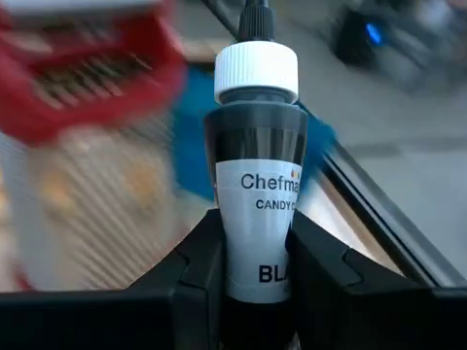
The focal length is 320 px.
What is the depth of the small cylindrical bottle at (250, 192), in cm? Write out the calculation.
Real size ≈ 2.4 cm
Opposite edges: (215, 192), (298, 192)
Apparent size = 298 - 215 = 83 px
Depth = focal length × real size / apparent size = 320 × 2.4 / 83 = 9.3 cm
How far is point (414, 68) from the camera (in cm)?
308.2
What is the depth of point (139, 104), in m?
0.180
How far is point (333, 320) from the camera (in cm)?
6.4
